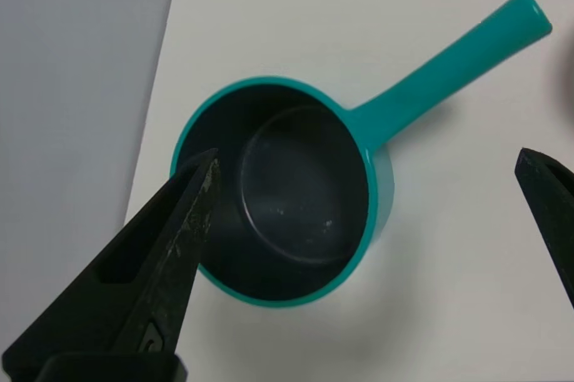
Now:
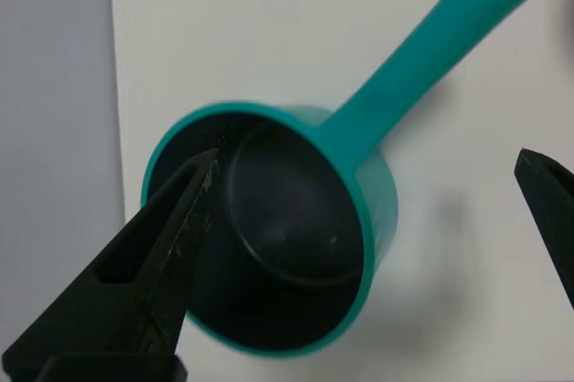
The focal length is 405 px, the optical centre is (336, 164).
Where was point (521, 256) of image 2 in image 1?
[488, 266]
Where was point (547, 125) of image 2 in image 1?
hidden
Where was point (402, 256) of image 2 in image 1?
[386, 250]
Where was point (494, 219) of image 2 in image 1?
[472, 229]
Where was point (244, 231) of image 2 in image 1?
[248, 203]
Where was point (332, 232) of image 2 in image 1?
[328, 218]
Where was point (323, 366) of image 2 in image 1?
[290, 345]
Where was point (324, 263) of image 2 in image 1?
[315, 244]
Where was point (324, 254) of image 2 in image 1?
[316, 236]
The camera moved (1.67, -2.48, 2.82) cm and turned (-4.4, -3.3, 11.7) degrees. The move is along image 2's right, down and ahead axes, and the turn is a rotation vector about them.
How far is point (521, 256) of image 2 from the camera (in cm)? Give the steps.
Match in image 1: (488, 266)
Lens distortion: small
With the camera's turn undone = (488, 266) rotated by (4.4, 3.3, -11.7) degrees = (528, 200)
Shift in y = 200 - 256 = -56 px
Pixels from centre = 200 - 164 = 36 px
Depth = (focal length * move down - pixels from centre * move ahead) / shift = (405 * (-2.48) - 36 * 2.82) / (-56) = (-1004.4 - 101.52) / (-56) = -1105.92 / (-56) = 19.7 cm
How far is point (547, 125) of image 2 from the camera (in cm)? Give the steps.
Match in image 1: hidden, so can't triangulate
Depth: about 18.2 cm
